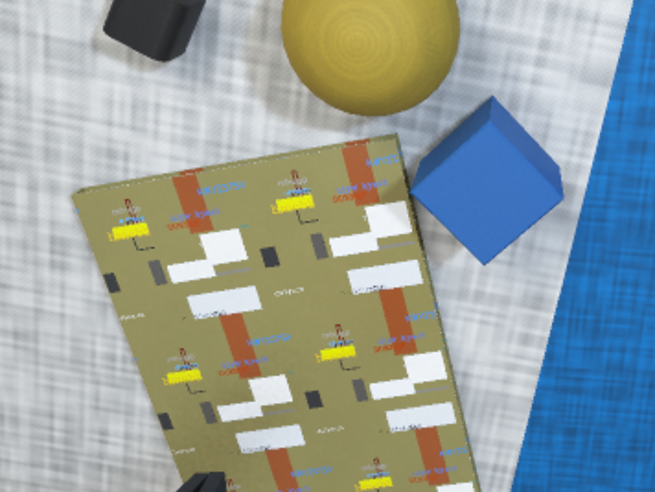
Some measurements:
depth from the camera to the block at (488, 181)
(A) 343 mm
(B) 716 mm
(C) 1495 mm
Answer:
(A)
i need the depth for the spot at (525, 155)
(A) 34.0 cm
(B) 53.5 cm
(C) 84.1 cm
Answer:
(A)
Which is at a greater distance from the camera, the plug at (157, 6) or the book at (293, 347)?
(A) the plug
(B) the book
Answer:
(B)
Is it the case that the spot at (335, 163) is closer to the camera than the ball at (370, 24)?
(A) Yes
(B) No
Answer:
(B)
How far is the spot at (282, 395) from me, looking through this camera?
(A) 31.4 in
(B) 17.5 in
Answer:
(B)
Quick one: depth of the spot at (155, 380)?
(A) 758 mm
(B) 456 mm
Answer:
(B)
